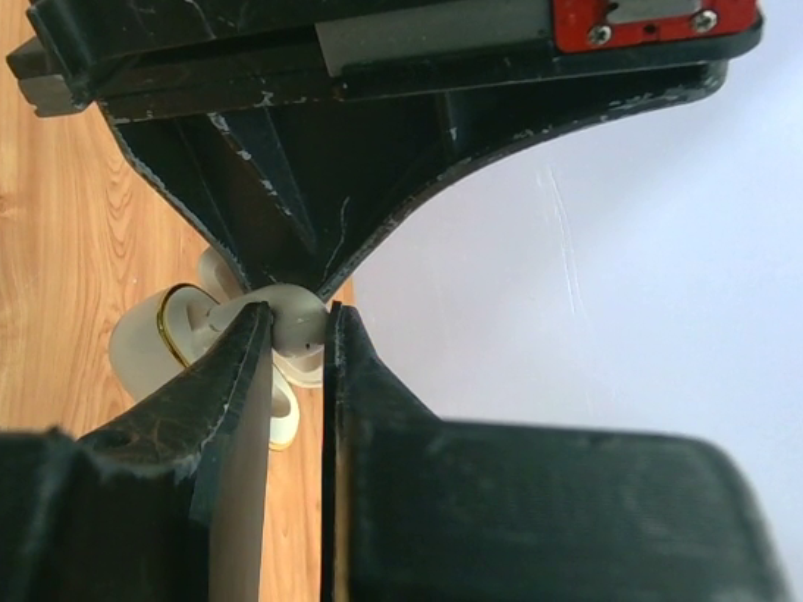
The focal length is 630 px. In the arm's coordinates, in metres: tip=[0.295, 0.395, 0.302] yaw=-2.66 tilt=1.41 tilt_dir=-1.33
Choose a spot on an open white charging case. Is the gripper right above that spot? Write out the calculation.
Open white charging case: pixel (147, 344)
Spot straight below the gripper: (167, 347)
Offset right in the image ≈ -0.004 m
Offset up in the image ≈ 0.001 m
Image right, in the arm's axes = (cos(yaw), sin(yaw)) = (cos(-2.66), sin(-2.66)) = (-0.886, -0.463)
Image up, in the arm's axes = (-sin(yaw), cos(yaw)) = (0.463, -0.886)
Move = offset right * image right + offset up * image up = -0.004 * (-0.886, -0.463) + 0.001 * (0.463, -0.886) = (0.004, 0.001) m
New position = tip + move = (0.295, 0.395) + (0.004, 0.001) = (0.299, 0.396) m
Length of the move = sqrt(0.004^2 + 0.001^2) = 0.004 m
Lined up (within 0.02 m)? 0.004 < 0.02, so yes
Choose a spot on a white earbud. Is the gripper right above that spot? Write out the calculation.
White earbud: pixel (295, 314)
Spot straight below the gripper: (167, 347)
Offset right in the image ≈ -0.003 m
Offset up in the image ≈ 0.001 m
Image right, in the arm's axes = (cos(yaw), sin(yaw)) = (cos(-2.66), sin(-2.66)) = (-0.886, -0.463)
Image up, in the arm's axes = (-sin(yaw), cos(yaw)) = (0.463, -0.886)
Move = offset right * image right + offset up * image up = -0.003 * (-0.886, -0.463) + 0.001 * (0.463, -0.886) = (0.003, 0.001) m
New position = tip + move = (0.295, 0.395) + (0.003, 0.001) = (0.298, 0.396) m
Length of the move = sqrt(0.003^2 + 0.001^2) = 0.003 m
Lined up (within 0.02 m)? 0.003 < 0.02, so yes
